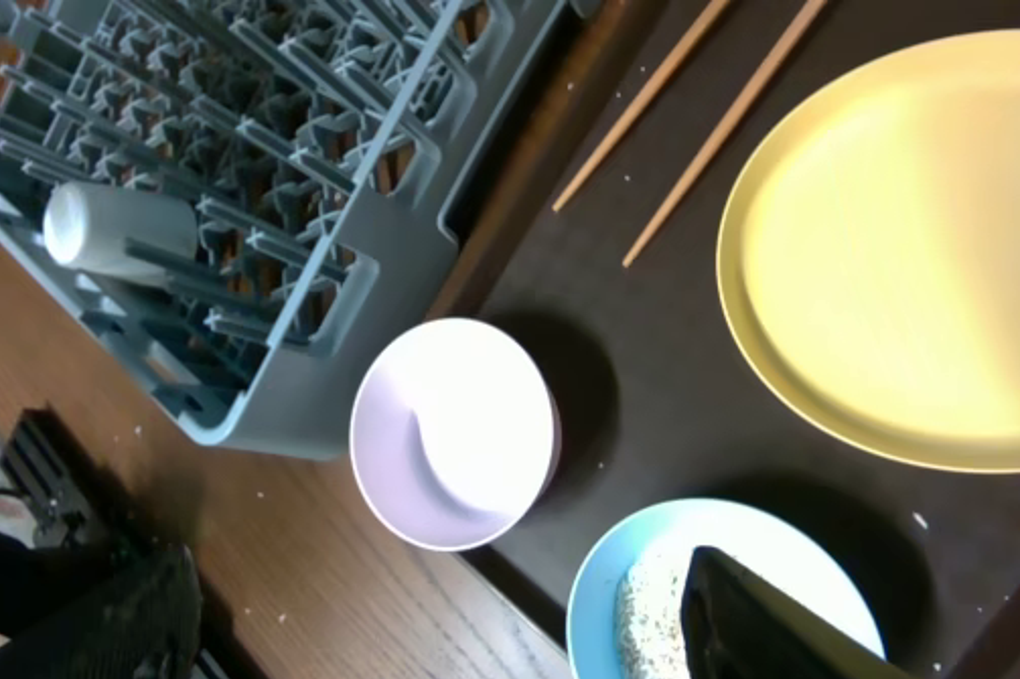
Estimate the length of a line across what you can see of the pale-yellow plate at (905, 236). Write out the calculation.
Physical size ≈ 18.2 cm
Edge pixels: (902, 51), (902, 459)
Apparent size = 459 - 51 = 408 px
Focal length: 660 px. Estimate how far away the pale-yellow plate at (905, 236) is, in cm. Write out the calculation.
Depth = focal length · physical size / apparent size = 660 · 18.2 / 408 = 29.4 cm
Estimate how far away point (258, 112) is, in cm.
49.4
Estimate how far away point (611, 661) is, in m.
0.31
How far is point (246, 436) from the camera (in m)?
0.36
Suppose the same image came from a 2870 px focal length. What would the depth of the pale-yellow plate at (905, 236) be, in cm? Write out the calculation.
Depth = focal length · physical size / apparent size = 2870 · 18.2 / 408 = 128.0 cm
